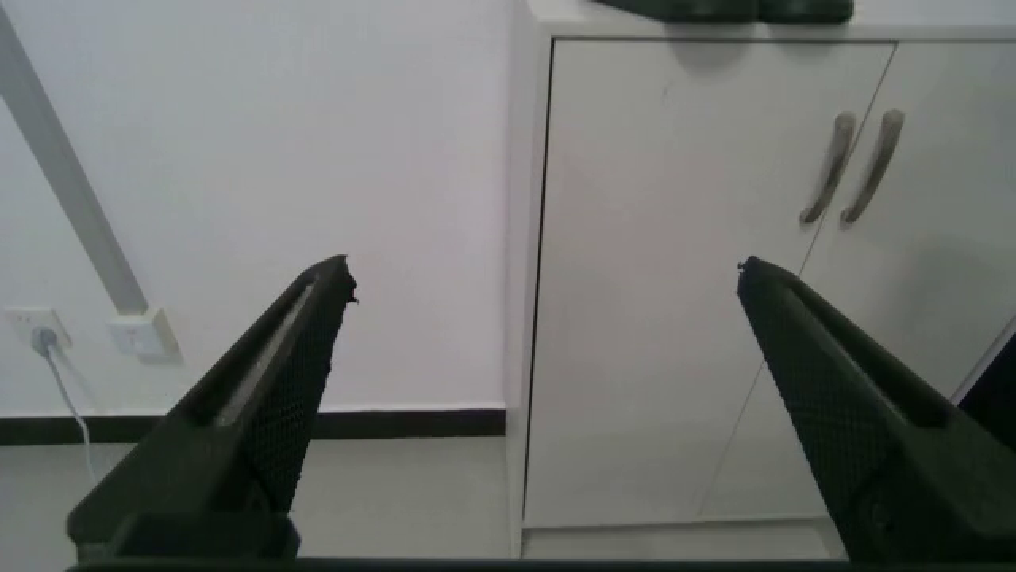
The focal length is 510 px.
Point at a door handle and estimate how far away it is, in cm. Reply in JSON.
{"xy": [845, 121], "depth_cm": 35.4}
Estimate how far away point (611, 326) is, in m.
0.453
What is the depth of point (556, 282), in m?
0.419
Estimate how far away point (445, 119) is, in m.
0.589
